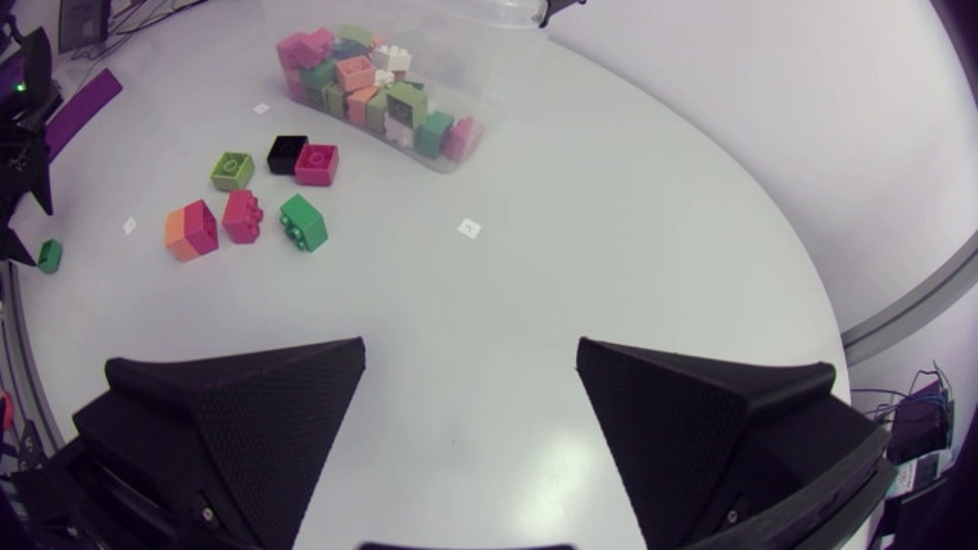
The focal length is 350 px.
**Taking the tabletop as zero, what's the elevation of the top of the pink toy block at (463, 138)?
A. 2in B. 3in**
B

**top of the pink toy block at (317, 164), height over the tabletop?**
1in.

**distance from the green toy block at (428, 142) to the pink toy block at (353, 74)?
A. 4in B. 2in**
A

